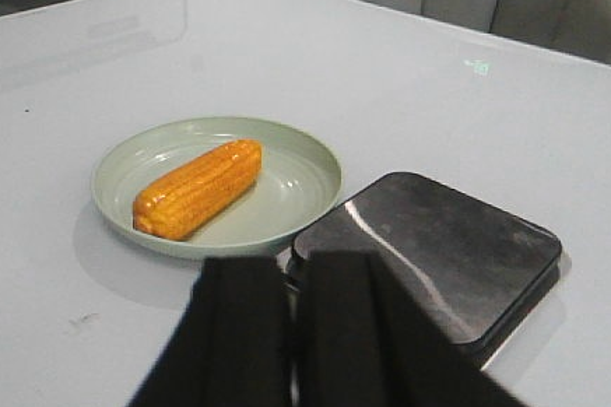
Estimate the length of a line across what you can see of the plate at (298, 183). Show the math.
True size ≈ 19.3 cm
Edge pixels: (92, 195), (342, 178)
Size in pixels = √((342 - 92)² + (195 - 178)²) = 251 px
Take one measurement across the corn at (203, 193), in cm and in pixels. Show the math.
True size ≈ 4.4 cm
Edge pixels: (182, 165), (217, 212)
Size in pixels = √((217 - 182)² + (212 - 165)²) = 59 px
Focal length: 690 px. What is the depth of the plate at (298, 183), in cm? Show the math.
Depth = focal length × true size / size in pixels = 690 × 19.3 / 251 = 53.1 cm
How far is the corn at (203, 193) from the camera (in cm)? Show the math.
Depth = focal length × true size / size in pixels = 690 × 4.4 / 59 = 51.5 cm
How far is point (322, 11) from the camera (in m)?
1.02
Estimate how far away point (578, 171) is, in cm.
61.4
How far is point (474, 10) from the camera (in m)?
1.24
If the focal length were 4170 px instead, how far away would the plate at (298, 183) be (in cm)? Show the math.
Depth = focal length × true size / size in pixels = 4170 × 19.3 / 251 = 320.6 cm
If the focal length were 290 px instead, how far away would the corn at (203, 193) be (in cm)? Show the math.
Depth = focal length × true size / size in pixels = 290 × 4.4 / 59 = 21.6 cm
